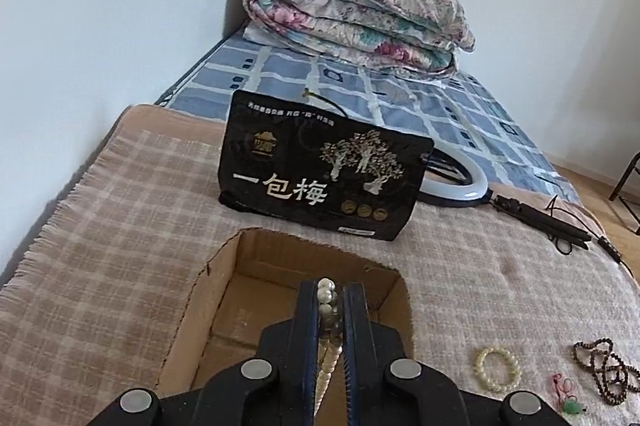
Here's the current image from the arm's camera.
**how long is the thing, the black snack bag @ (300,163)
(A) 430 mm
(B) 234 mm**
(B) 234 mm

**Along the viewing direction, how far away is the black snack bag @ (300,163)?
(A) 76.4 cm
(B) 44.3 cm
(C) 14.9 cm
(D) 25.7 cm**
(B) 44.3 cm

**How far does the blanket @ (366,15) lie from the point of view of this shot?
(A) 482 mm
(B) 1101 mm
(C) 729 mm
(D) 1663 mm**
(B) 1101 mm

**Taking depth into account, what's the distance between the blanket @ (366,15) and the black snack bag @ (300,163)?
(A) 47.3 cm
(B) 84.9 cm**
(B) 84.9 cm

